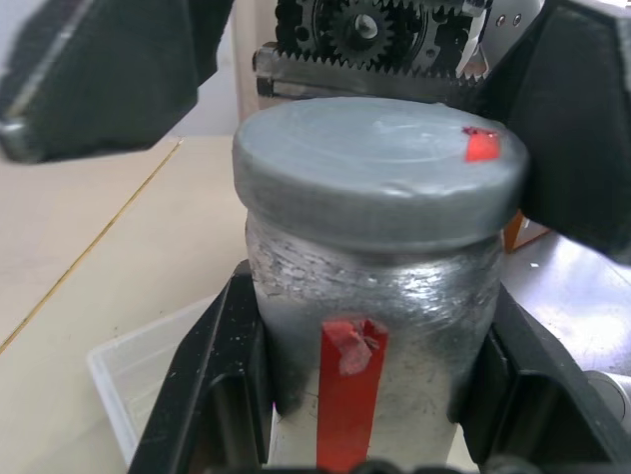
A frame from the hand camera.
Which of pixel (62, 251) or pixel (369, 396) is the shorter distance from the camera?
pixel (369, 396)

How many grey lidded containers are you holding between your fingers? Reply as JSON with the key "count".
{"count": 1}

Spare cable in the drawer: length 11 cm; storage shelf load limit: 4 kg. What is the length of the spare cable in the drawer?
11 cm

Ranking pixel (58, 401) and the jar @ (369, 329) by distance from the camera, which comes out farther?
pixel (58, 401)

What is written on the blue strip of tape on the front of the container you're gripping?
The strip is red, not blue.

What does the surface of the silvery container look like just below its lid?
It is shiny and uneven, with wrinkles and scuffs.

